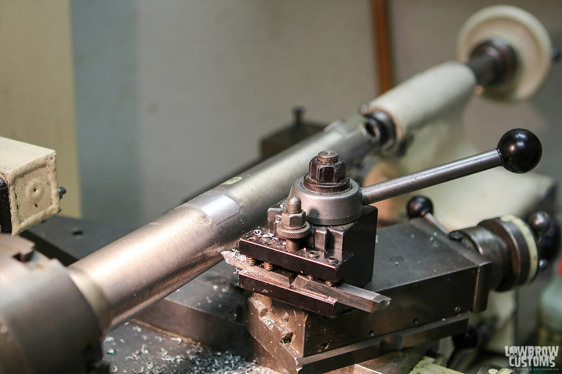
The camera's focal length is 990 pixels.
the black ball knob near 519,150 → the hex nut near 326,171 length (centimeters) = 14.5
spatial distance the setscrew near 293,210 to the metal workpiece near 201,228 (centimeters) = 7.8
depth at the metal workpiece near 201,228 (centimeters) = 70.8
